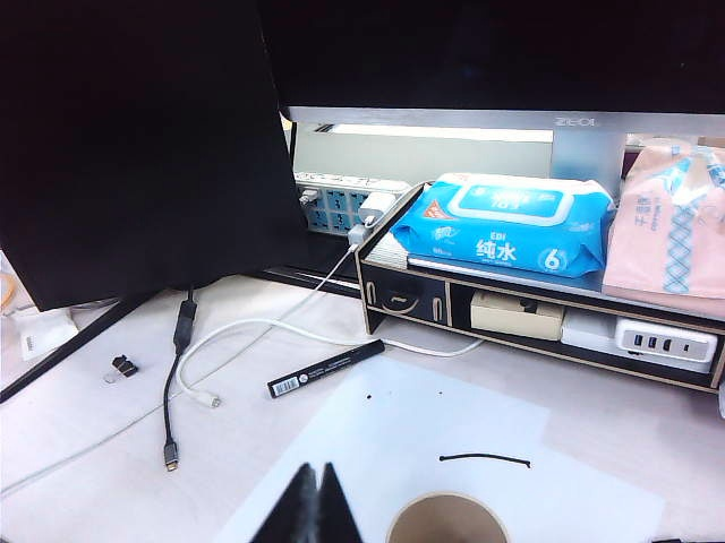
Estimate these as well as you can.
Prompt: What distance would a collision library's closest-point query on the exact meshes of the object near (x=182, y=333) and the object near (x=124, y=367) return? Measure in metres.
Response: 0.04

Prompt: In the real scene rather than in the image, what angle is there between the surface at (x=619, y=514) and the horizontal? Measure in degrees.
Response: 1

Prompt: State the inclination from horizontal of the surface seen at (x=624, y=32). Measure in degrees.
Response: 89

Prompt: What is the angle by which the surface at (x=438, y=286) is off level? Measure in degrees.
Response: 89

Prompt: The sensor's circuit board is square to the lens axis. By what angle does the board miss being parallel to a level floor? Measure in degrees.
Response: 57

